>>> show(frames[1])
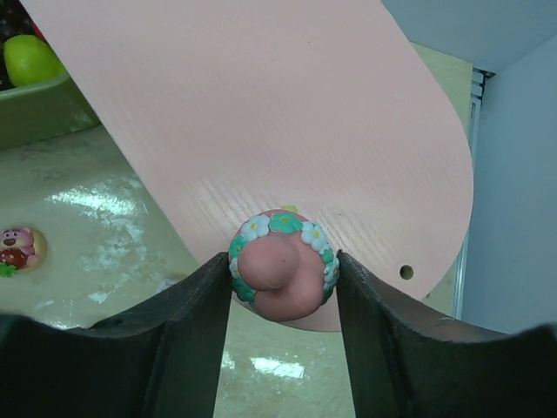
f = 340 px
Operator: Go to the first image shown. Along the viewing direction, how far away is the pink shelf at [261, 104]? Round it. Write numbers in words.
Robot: Nineteen centimetres.
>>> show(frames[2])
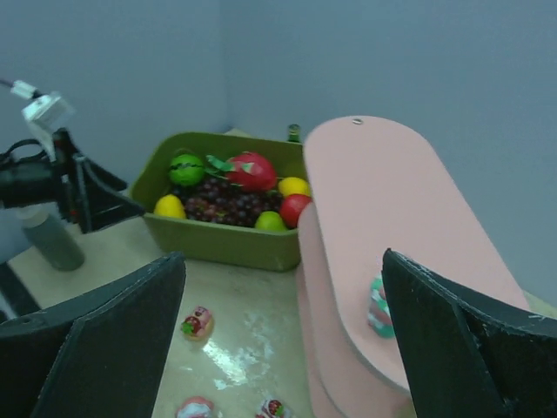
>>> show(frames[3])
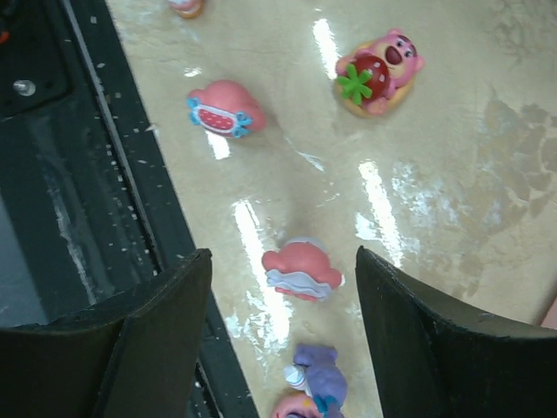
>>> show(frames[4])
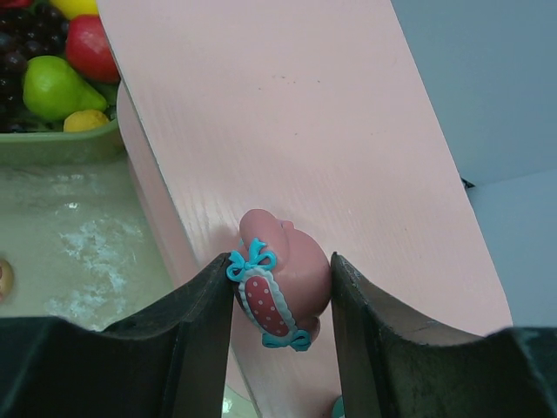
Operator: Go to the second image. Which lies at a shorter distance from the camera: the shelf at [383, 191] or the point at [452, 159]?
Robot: The shelf at [383, 191].
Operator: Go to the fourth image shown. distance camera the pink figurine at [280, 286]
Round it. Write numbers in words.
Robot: Twelve centimetres.
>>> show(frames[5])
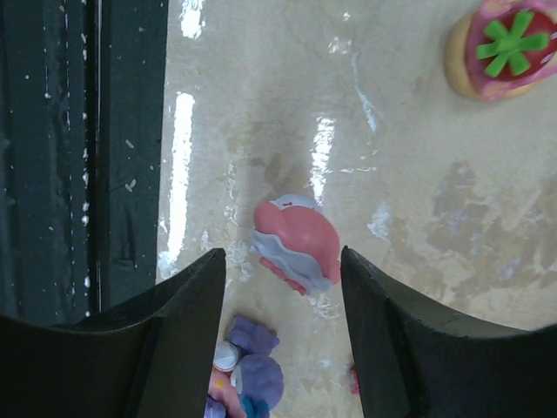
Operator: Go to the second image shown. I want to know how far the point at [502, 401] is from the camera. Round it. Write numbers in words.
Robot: Seven centimetres.
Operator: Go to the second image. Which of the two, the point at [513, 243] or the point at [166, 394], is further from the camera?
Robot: The point at [513, 243].
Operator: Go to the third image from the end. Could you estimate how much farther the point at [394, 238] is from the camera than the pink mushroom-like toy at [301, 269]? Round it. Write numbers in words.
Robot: Five centimetres.
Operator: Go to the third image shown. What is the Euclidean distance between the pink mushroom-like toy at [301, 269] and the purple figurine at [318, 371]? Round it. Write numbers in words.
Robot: Eight centimetres.
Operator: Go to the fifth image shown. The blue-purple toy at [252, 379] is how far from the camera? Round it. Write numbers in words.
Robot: Nineteen centimetres.
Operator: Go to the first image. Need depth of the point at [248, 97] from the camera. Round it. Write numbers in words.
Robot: Nineteen centimetres.
